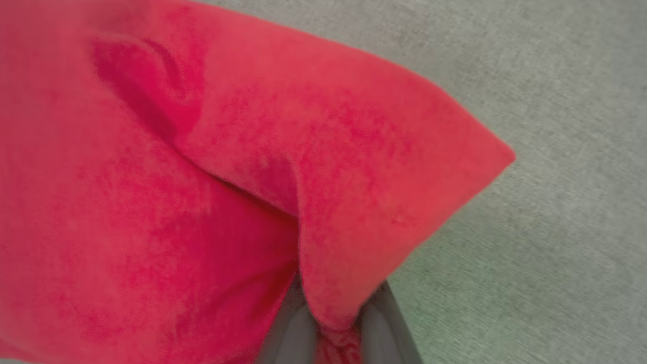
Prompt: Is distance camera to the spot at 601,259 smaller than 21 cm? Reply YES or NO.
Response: YES

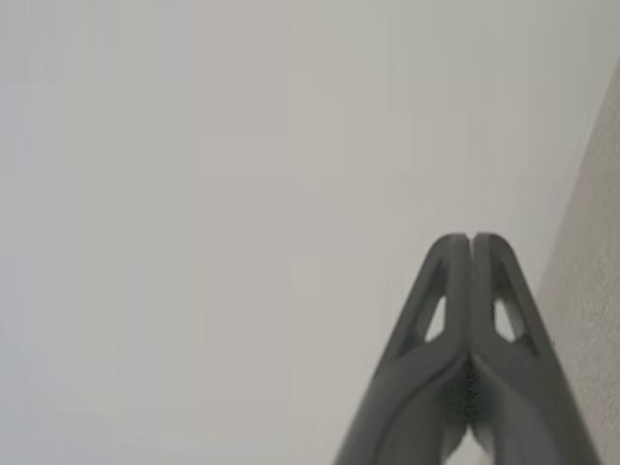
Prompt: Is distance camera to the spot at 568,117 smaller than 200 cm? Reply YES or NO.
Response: YES

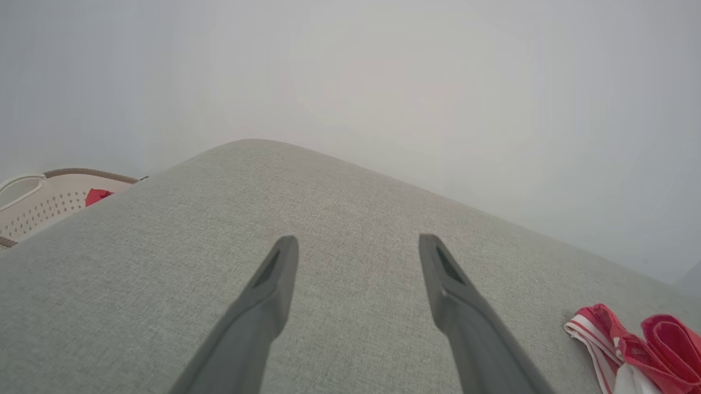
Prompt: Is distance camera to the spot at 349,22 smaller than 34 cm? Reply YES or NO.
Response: NO

